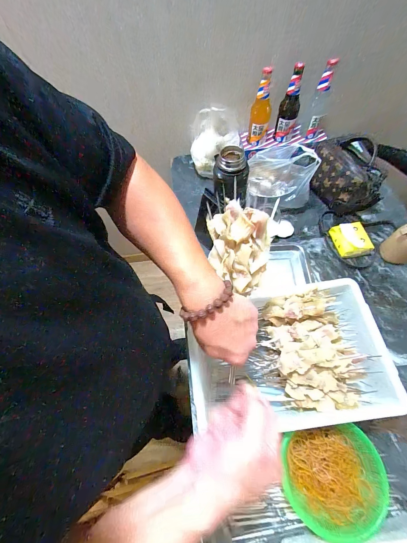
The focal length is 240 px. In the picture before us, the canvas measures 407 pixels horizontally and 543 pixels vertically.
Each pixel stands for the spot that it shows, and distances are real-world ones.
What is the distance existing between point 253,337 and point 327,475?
37.9 cm

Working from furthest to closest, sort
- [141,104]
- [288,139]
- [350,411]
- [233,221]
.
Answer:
[288,139] > [141,104] > [350,411] > [233,221]

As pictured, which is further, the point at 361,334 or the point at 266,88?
the point at 266,88

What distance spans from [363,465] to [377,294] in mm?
395

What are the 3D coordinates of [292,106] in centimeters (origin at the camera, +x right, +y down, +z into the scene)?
(28.1, -52.0, 74.6)

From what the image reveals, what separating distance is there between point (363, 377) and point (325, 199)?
0.521m

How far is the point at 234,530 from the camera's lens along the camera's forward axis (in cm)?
46.5

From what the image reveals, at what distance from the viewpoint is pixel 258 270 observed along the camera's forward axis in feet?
1.174

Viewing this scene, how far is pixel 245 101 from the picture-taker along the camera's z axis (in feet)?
2.333

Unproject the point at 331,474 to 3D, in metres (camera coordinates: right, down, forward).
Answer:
(0.253, 0.403, 0.469)

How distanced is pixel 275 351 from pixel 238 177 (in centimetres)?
41.7

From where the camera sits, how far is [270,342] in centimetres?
53.4

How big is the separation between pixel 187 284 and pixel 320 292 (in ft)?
1.264

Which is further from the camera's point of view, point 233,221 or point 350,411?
point 350,411

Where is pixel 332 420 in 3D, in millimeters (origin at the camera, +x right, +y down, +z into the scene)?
(243, 282, 448)

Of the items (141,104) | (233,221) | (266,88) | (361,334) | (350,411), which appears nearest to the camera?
(233,221)

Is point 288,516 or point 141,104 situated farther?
point 141,104

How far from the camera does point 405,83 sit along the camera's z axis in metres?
0.656

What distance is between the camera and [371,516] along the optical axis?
0.427 m

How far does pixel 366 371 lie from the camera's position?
480 mm

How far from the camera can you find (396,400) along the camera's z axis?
0.448 meters

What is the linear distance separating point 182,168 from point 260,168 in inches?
13.01

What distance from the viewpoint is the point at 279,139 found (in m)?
0.843
